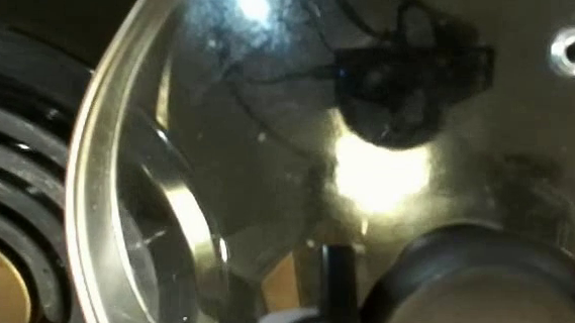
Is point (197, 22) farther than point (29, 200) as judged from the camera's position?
No

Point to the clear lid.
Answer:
(260, 108)

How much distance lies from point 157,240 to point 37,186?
0.166 feet

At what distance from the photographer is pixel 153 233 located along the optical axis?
0.226 meters

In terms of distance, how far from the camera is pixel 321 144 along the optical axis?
0.757 feet

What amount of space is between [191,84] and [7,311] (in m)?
0.115

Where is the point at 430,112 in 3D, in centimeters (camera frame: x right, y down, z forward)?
(4.4, -1.5, 22.6)

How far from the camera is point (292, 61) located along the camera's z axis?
22.3cm

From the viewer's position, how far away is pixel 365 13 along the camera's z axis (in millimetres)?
217

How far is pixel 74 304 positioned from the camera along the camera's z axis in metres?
0.265

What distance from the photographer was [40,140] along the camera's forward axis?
0.245 m

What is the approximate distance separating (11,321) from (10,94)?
82mm

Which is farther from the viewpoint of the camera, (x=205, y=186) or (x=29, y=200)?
(x=29, y=200)

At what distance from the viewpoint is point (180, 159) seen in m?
0.225

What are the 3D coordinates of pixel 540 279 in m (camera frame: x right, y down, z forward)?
(0.052, 0.024, 0.147)

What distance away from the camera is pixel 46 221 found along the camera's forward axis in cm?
25.5

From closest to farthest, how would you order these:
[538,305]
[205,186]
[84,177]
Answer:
[538,305]
[84,177]
[205,186]

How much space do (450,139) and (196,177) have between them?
79mm
